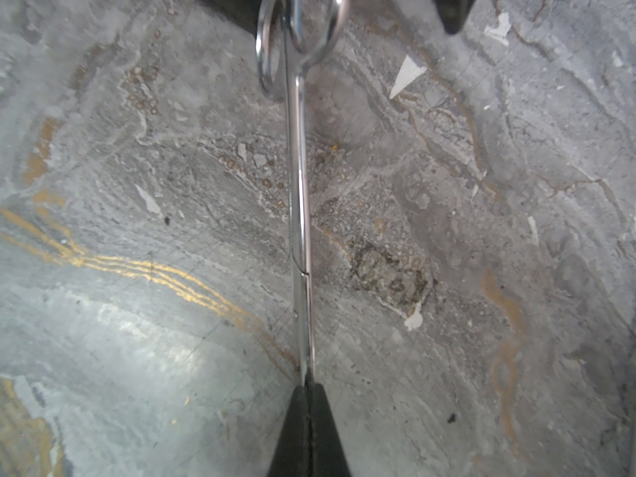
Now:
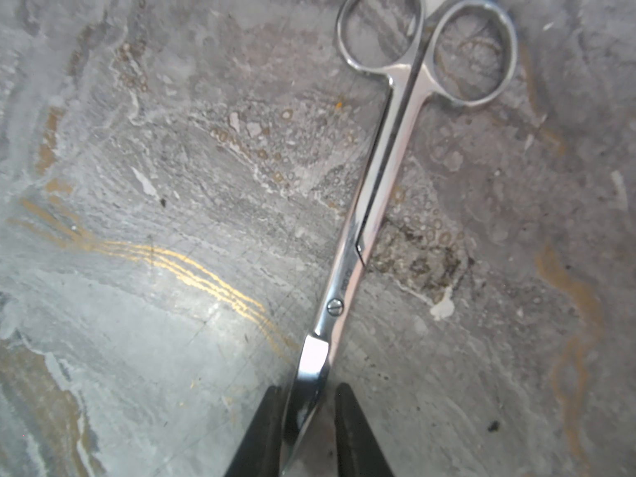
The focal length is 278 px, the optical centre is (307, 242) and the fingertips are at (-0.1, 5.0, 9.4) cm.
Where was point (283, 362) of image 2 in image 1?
[279, 373]
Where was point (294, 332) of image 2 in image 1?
[290, 345]
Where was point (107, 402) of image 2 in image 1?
[88, 427]
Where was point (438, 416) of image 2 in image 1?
[410, 413]
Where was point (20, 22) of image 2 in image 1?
[18, 28]
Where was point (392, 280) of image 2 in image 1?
[375, 297]
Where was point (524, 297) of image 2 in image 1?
[472, 311]
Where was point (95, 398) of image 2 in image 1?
[75, 424]
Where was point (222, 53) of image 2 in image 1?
[233, 90]
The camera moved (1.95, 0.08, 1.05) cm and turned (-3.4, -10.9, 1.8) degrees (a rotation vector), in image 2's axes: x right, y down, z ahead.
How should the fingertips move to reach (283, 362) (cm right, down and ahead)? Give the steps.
In image 1: (279, 373)
Lens distortion: small
Corrected for the turn = (279, 373) rotated by (3.4, 10.9, -1.8) degrees = (336, 353)
Disparity in x = 336 − 283 = 53 px
Pixels from centre = 336 − 307 = 29 px
Depth = (focal length × move right − pixels from centre × move ahead) ÷ disparity = (278 × 1.95 − 29 × 1.05) ÷ 53 = (542.1 − 30.45) ÷ 53 = 511.65 ÷ 53 = 9.7 cm
Right of the camera ≈ -0.8 cm
Down from the camera ≈ 3.9 cm
Offset = (right, down, depth) − fingertips = (-0.8, 3.9, 9.7) − (-0.1, 5.0, 9.4) = (-0.7, -1.1, 0.3) cm
Between the fingers? maybe
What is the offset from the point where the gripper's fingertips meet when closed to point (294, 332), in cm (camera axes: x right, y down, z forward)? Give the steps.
In image 1: (290, 345)
Lens distortion: small
Corrected for the turn = (290, 345) rotated by (3.4, 10.9, -1.8) degrees = (346, 327)
Disparity in x = 346 − 294 = 52 px
Pixels from centre = 346 − 307 = 39 px
Depth = (focal length × move right − pixels from centre × move ahead) ÷ disparity = (278 × 1.95 − 39 × 1.05) ÷ 52 = (542.1 − 40.95) ÷ 52 = 501.15 ÷ 52 = 9.6 cm
Right of the camera ≈ -0.4 cm
Down from the camera ≈ 2.9 cm
Offset = (right, down, depth) − fingertips = (-0.4, 2.9, 9.6) − (-0.1, 5.0, 9.4) = (-0.3, -2.1, 0.2) cm
Between the fingers? maybe
